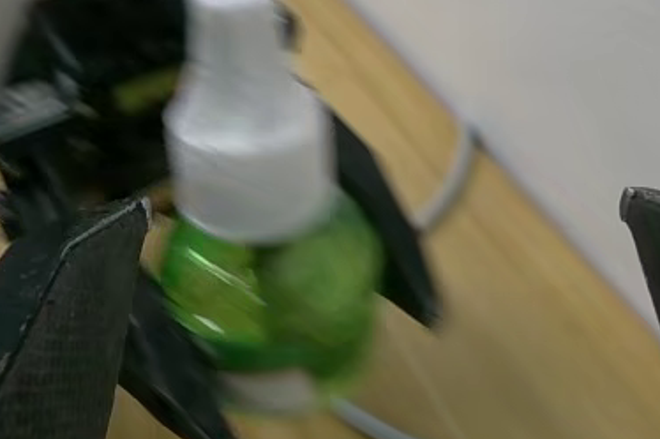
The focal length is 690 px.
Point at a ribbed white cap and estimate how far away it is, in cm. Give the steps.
Position in the image: (249, 145)
Opposite edges: (164, 116), (320, 103)
Apparent span = sqrt((320 - 164)^2 + (116 - 103)^2) = 157 px
True span ≈ 2.9 cm
Depth = focal length * true span / apparent span = 690 * 2.9 / 157 = 12.7 cm
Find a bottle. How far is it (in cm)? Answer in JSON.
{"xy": [269, 272], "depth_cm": 13.4}
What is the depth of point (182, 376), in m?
0.134
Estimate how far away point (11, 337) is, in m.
0.065
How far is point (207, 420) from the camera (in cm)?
13.1
